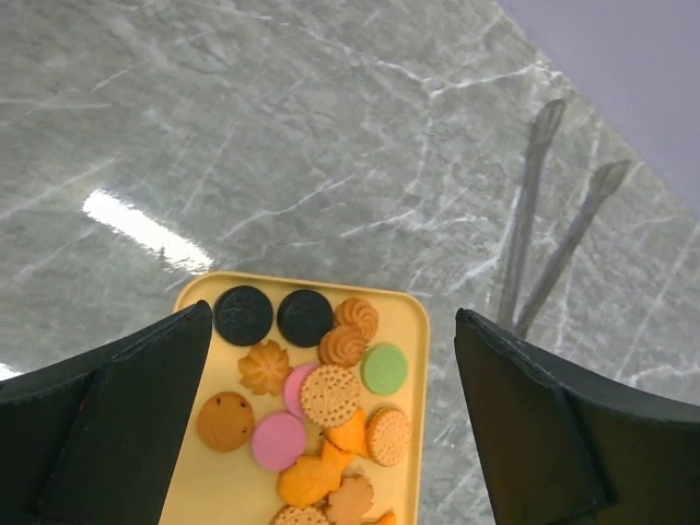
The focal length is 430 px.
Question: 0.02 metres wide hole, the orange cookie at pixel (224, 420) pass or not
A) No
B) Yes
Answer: A

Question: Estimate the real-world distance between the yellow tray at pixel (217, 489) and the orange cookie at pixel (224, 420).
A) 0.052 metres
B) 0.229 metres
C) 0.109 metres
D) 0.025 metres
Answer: A

